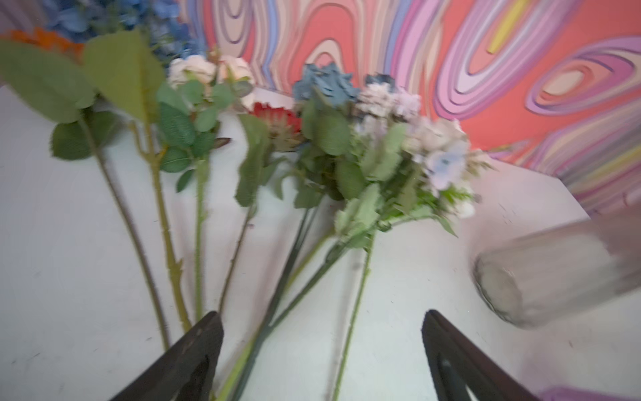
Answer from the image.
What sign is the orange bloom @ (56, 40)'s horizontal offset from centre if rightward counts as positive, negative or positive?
Negative.
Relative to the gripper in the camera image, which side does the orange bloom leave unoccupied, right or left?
Right.
